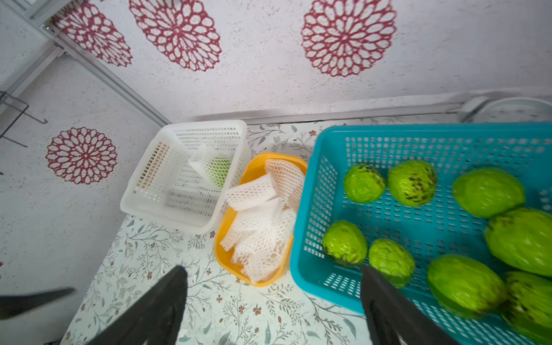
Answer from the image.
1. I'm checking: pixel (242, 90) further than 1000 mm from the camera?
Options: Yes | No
No
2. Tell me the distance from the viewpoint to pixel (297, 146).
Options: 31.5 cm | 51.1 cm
51.1 cm
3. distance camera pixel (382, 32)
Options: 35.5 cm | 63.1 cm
35.5 cm
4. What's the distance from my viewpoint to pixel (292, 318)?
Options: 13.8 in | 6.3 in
13.8 in
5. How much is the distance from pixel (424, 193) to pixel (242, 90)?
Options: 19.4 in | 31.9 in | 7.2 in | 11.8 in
19.4 in
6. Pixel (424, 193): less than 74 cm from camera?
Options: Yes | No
Yes
